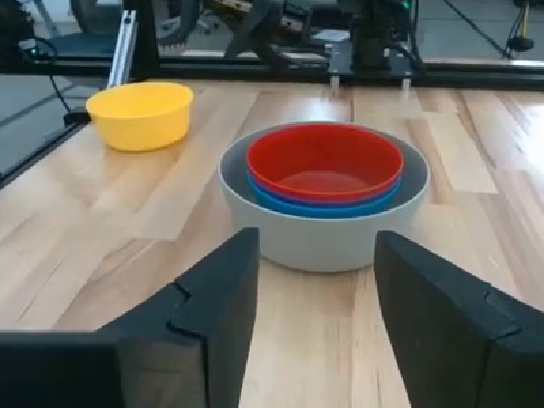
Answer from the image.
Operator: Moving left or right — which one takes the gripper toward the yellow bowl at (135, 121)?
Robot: left
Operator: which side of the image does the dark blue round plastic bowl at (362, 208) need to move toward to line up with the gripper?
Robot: left
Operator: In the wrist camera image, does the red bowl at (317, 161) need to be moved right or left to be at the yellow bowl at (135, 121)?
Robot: left
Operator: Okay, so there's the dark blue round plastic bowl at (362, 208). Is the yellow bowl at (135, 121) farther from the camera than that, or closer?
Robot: farther
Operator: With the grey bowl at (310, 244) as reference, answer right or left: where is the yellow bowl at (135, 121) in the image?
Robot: left
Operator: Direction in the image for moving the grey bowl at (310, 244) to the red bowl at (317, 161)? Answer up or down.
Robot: up
